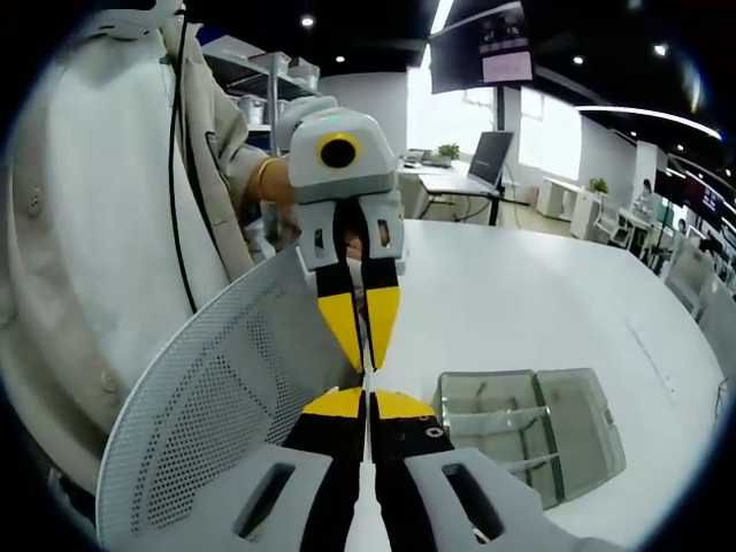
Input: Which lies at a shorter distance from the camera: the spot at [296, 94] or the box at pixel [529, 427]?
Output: Closer: the box at pixel [529, 427]
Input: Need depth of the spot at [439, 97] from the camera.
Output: Around 3.47 m.
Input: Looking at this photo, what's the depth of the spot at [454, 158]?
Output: Somewhere near 2.88 m.
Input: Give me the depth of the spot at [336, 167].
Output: It's about 0.15 m away.
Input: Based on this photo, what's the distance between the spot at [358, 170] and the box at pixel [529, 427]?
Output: Straight line: 0.30 m.
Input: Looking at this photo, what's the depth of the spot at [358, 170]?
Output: It's about 0.16 m away.
